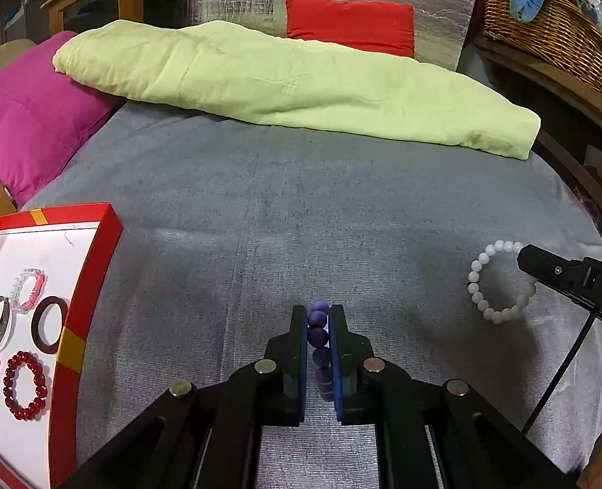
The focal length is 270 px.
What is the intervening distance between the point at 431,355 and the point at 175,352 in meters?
0.172

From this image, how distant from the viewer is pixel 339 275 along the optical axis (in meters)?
0.203

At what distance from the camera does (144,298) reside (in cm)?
17.8

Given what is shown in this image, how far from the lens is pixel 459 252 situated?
223 millimetres

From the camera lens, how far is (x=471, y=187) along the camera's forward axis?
0.983 feet

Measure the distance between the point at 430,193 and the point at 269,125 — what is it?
0.240 meters

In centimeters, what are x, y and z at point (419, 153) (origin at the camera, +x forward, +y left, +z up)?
(34.4, -16.6, 12.9)

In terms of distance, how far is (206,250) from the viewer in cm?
21.4

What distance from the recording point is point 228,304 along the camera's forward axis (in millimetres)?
183

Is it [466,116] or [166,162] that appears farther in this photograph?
[466,116]

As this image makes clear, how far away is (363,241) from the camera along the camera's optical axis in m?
0.227

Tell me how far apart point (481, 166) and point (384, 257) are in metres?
0.283

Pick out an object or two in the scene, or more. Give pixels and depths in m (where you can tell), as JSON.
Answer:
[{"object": "grey bed cover", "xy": [313, 213], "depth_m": 0.248}, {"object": "red-rimmed white tray", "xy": [92, 293], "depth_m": 0.163}, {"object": "magenta pillow", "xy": [25, 116]}, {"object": "folded light-green blanket", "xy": [295, 85], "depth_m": 0.328}, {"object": "purple bead bracelet", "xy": [318, 334]}, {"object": "wicker basket", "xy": [549, 28]}]

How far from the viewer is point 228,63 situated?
0.304 metres

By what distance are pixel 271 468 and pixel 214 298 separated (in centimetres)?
12.1

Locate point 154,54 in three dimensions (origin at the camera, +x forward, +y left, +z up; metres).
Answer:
(0.280, 0.216, 0.272)

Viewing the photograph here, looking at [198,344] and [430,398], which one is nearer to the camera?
[430,398]
